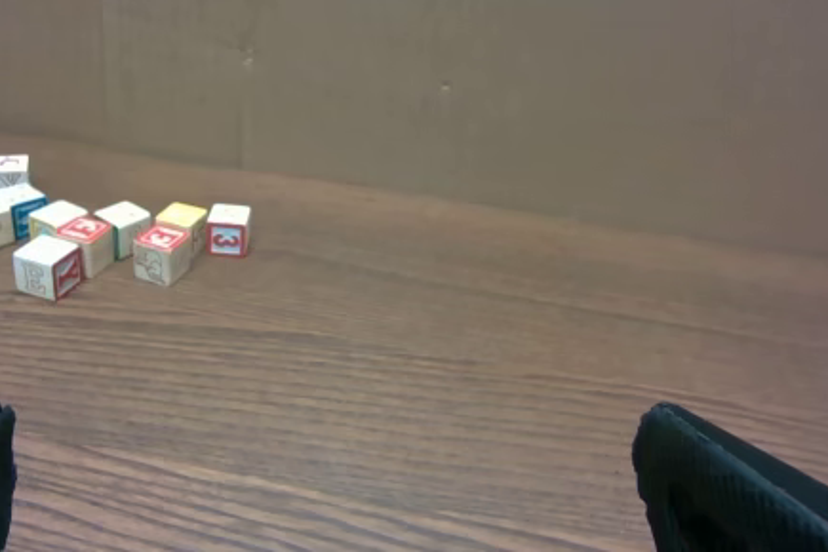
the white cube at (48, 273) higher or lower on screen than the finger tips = higher
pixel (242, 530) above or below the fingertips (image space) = below
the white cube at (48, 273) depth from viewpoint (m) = 0.40
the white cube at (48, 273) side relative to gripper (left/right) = left
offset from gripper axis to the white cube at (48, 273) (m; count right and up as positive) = (-0.19, -0.13)
